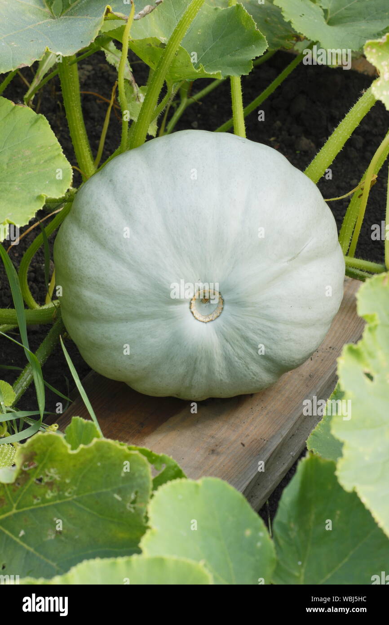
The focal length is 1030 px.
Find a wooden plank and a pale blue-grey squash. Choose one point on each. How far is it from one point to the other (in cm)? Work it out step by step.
Wooden plank: pixel (230, 418), depth ≈ 114.4 cm
Pale blue-grey squash: pixel (192, 247), depth ≈ 104.4 cm
Gap across the image ≈ 18.8 cm
Depth gap = 114.4 - 104.4 = 10.0 cm
Straight-line distance = sqrt(gap across the image^2 + depth gap^2) = sqrt(18.8^2 + 10.0^2) = 21.3 cm
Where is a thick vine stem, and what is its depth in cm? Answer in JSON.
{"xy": [75, 113], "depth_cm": 126.3}
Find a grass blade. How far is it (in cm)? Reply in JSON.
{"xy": [81, 386], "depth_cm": 104.6}
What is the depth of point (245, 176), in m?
1.060
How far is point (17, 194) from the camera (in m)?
1.030
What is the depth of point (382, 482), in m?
0.833
